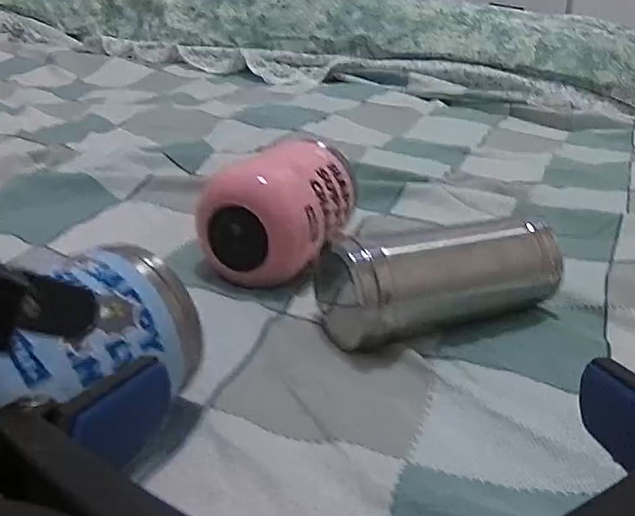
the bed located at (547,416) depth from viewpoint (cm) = 29.1
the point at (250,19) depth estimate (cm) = 125.1
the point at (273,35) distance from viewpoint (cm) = 115.7
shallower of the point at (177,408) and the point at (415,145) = point at (177,408)
